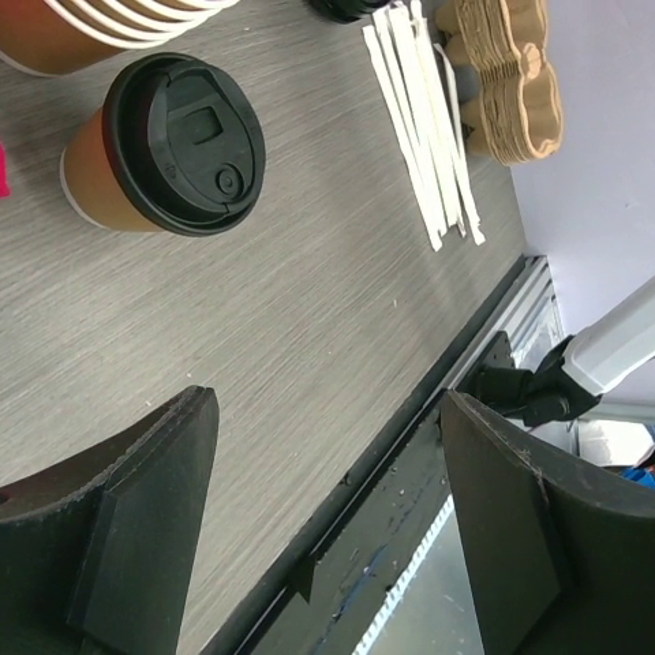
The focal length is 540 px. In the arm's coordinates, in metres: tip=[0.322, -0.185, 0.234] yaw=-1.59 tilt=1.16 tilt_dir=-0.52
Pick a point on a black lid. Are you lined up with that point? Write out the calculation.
Black lid: pixel (184, 146)
Going straight down, the gripper lands at: (37, 377)
Error right in the image ≈ 0.025 m
Error up in the image ≈ 0.109 m
Image right, in the arm's axes = (cos(yaw), sin(yaw)) = (cos(-1.59), sin(-1.59)) = (-0.019, -1.000)
Image up, in the arm's axes = (-sin(yaw), cos(yaw)) = (1.000, -0.019)
Move = error right × image right + error up × image up = 0.025 × (-0.019, -1.000) + 0.109 × (1.000, -0.019) = (0.109, -0.027) m
New position = tip + move = (0.322, -0.185) + (0.109, -0.027) = (0.431, -0.212) m
Distance to move = √(0.109² + (-0.027)²) = 0.112 m
Lined up (within 0.02 m)? 0.112 ≥ 0.02, so no
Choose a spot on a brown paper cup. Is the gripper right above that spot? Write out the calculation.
Brown paper cup: pixel (27, 34)
Going straight down, the gripper lands at: (37, 377)
Error right in the image ≈ -0.028 m
Error up in the image ≈ 0.161 m
Image right, in the arm's axes = (cos(yaw), sin(yaw)) = (cos(-1.59), sin(-1.59)) = (-0.019, -1.000)
Image up, in the arm's axes = (-sin(yaw), cos(yaw)) = (1.000, -0.019)
Move = error right × image right + error up × image up = -0.028 × (-0.019, -1.000) + 0.161 × (1.000, -0.019) = (0.162, 0.025) m
New position = tip + move = (0.322, -0.185) + (0.162, 0.025) = (0.484, -0.160) m
Distance to move = √(0.162² + 0.025²) = 0.164 m
Lined up (within 0.02 m)? 0.164 ≥ 0.02, so no
